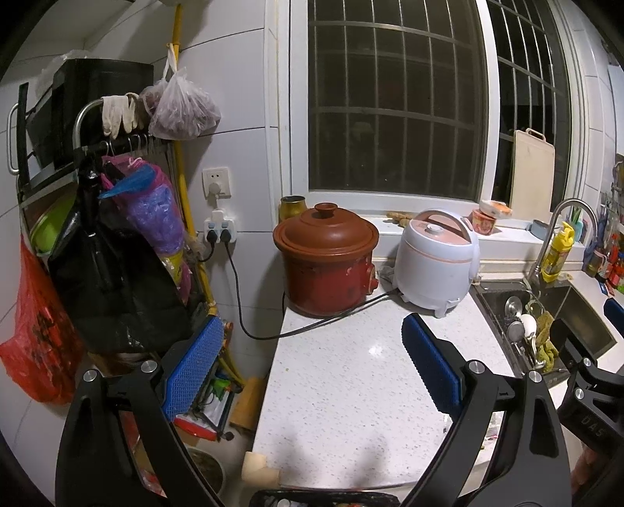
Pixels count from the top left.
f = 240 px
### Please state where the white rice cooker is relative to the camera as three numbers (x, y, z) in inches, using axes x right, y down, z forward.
10.1, 1.2, 18.2

